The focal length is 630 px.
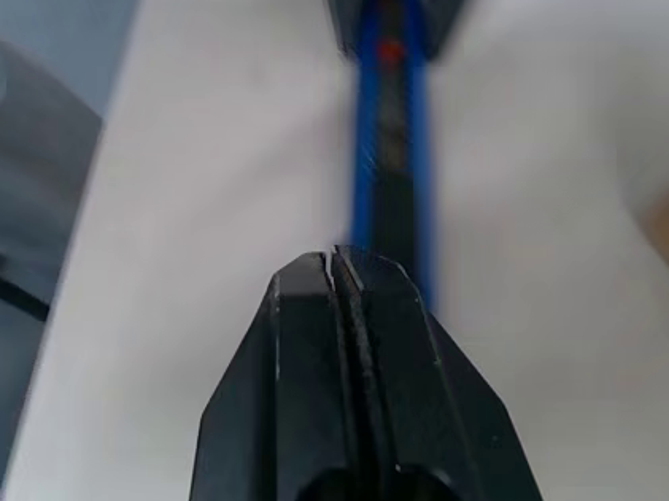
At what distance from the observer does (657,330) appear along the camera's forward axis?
0.116 meters

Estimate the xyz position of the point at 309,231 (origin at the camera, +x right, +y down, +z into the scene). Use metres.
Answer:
(-0.005, -0.004, 0.121)

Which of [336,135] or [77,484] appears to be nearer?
[77,484]

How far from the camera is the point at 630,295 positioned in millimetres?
118

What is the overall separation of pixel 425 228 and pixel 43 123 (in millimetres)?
279

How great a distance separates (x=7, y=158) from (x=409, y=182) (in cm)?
26.4

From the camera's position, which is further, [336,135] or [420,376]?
[336,135]

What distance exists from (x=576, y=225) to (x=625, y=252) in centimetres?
1.0

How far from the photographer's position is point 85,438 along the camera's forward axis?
0.102 meters

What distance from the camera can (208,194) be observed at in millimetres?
124

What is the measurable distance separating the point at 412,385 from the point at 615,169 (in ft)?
0.285

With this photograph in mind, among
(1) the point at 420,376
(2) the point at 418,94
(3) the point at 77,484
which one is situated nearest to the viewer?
(1) the point at 420,376

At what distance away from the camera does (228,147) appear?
12.9 cm

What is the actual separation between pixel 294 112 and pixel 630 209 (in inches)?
2.78

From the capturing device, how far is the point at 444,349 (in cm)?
7.0

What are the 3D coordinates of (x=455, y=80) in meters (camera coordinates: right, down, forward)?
(0.027, -0.038, 0.139)

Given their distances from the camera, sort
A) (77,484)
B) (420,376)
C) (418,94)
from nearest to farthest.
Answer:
(420,376) → (77,484) → (418,94)

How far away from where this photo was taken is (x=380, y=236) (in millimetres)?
111

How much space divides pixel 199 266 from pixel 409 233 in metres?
0.039

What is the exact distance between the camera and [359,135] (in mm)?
122

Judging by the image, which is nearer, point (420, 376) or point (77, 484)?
point (420, 376)

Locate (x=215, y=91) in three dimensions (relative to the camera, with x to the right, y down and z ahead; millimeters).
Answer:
(-26, -35, 136)

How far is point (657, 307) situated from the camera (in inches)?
4.64
